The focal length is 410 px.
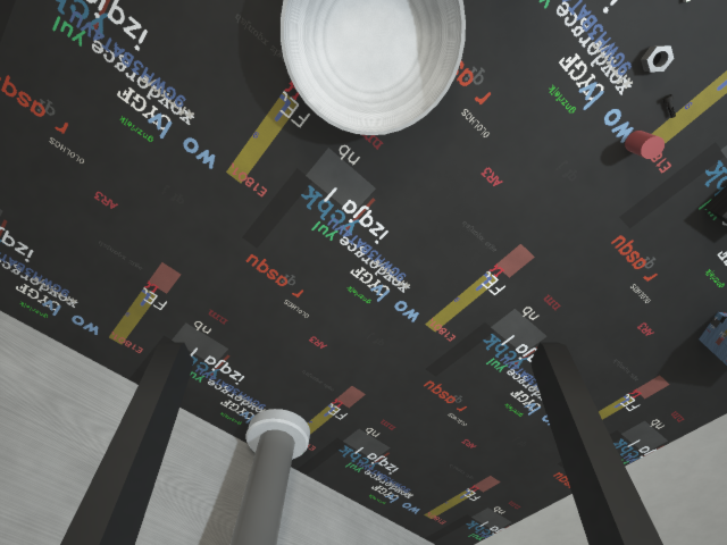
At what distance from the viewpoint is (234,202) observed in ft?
1.422

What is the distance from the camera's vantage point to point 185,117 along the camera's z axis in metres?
0.392

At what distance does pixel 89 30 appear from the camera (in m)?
0.358

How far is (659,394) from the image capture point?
0.553m

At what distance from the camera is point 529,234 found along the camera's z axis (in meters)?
0.443

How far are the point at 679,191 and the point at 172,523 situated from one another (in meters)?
0.665

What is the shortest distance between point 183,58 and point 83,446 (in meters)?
0.436

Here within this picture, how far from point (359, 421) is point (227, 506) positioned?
20.2 cm

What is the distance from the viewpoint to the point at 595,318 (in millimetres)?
495

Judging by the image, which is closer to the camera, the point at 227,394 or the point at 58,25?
the point at 58,25

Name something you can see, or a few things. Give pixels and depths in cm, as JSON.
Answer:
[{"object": "bolt", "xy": [669, 105], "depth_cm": 37.2}, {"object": "nut", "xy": [663, 60], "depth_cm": 35.5}, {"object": "cylinder", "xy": [644, 144], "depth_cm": 36.8}, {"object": "bowl", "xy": [373, 58], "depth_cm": 36.0}]

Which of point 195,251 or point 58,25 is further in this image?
point 195,251

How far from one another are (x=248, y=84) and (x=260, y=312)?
255 mm

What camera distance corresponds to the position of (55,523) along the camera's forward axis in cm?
41.0

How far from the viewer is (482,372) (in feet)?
1.777

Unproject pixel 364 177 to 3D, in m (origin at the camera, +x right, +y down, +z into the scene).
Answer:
(0.001, -0.096, 0.417)

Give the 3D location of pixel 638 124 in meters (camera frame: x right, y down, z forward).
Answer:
(0.258, -0.139, 0.386)
